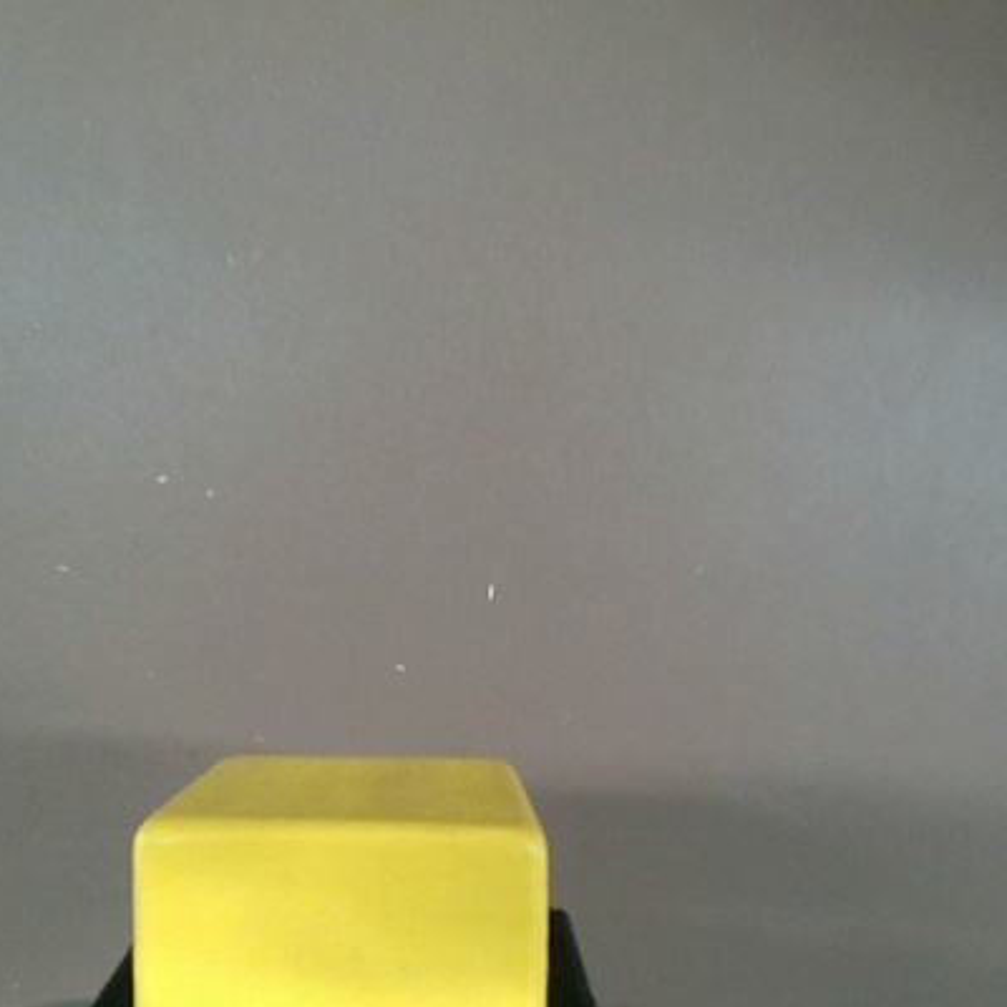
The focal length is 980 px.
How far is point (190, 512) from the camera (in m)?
0.255
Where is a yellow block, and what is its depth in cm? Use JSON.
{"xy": [343, 912], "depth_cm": 11.2}
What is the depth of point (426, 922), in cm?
11.3
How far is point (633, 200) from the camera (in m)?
0.251
